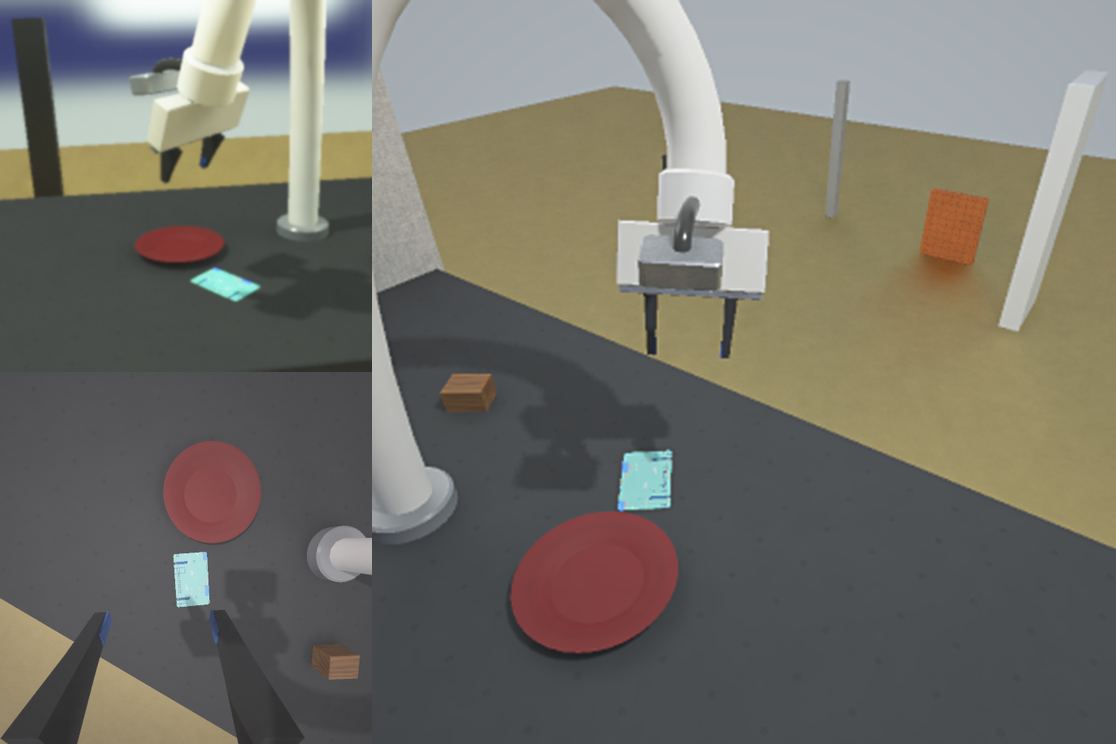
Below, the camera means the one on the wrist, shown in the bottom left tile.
Of the pair the plate at [211, 491] and point [337, 469], the one farther out is point [337, 469].
The picture puts point [178, 465] at a depth of 25 cm.
The card at [191, 579] sits 28 cm from the camera.
